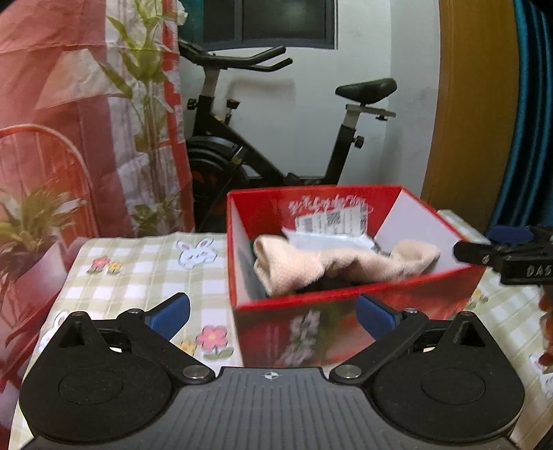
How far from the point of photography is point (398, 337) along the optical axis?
7.5 cm

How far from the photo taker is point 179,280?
0.402m

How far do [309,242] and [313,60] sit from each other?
1.064m

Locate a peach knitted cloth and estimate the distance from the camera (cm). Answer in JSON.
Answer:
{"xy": [339, 267], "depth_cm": 27.6}

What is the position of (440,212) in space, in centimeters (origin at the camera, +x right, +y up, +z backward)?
(48.4, 6.4, -62.6)

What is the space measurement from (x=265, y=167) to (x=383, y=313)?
1.015 meters

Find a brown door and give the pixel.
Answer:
(477, 104)

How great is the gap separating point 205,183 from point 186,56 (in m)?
0.562

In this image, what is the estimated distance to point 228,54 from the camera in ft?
3.510

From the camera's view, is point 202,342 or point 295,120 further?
point 295,120

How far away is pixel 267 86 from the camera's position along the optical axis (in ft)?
3.689

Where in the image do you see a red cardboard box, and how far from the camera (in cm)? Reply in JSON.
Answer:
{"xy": [349, 294], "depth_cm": 20.7}

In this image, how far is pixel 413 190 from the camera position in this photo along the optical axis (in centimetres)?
89.0

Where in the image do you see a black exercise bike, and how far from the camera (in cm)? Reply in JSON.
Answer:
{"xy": [249, 151], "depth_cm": 104.2}

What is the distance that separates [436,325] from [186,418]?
9.2cm

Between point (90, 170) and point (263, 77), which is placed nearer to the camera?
point (90, 170)

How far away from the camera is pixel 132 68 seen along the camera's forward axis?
0.531 meters

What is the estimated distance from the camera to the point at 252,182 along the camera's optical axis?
1.139 metres

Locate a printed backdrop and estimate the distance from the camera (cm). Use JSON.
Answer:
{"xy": [69, 121], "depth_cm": 37.7}

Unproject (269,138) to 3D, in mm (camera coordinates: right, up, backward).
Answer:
(-10, 490, -1257)

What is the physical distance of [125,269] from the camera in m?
0.417

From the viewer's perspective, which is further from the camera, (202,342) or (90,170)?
(90,170)

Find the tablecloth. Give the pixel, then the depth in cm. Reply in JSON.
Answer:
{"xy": [138, 270], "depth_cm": 41.7}
